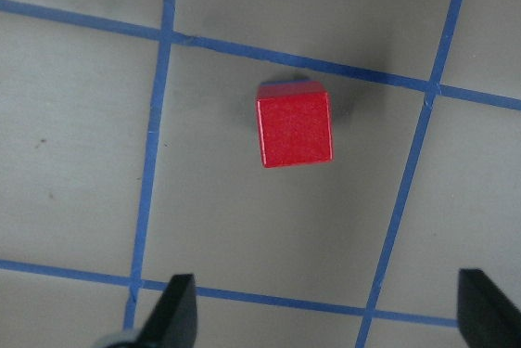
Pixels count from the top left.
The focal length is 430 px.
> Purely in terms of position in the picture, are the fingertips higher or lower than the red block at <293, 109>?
lower
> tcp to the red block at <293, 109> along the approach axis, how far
16.6 cm
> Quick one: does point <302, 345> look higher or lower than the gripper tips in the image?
lower
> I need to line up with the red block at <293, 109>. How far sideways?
1.2 cm left
